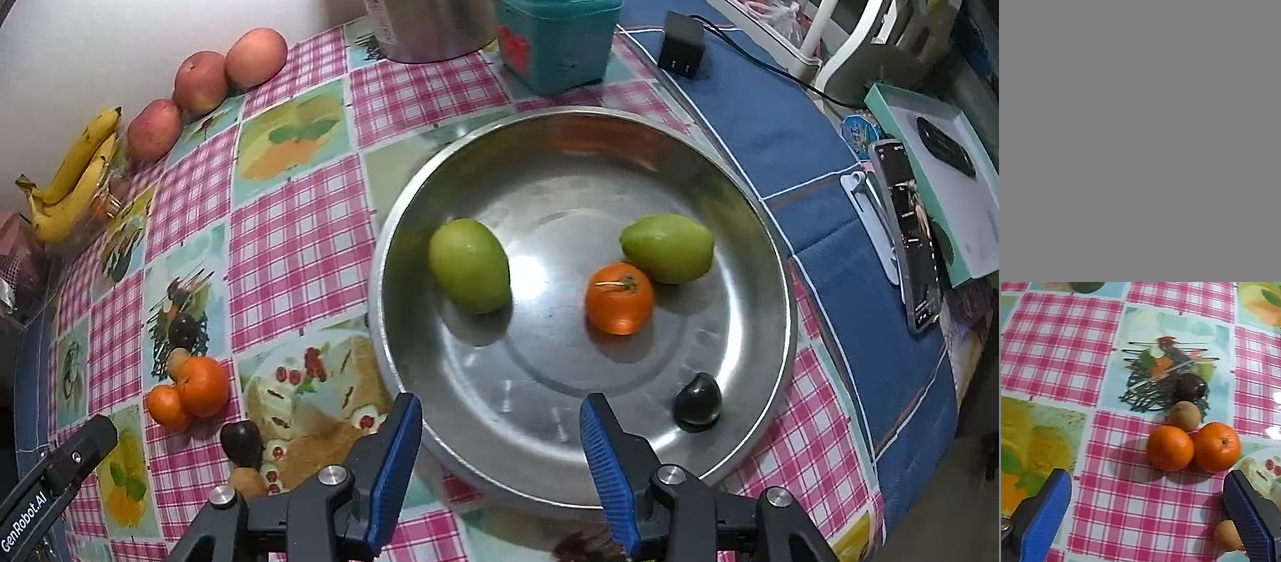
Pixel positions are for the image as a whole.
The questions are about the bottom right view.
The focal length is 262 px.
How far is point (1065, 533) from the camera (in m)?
0.18
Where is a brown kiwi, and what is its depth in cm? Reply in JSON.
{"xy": [1184, 416], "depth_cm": 20.6}
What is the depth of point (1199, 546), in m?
0.19
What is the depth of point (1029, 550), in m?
0.07
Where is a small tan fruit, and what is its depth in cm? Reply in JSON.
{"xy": [1228, 535], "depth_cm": 17.3}
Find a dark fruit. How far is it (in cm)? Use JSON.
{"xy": [1190, 387], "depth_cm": 21.9}
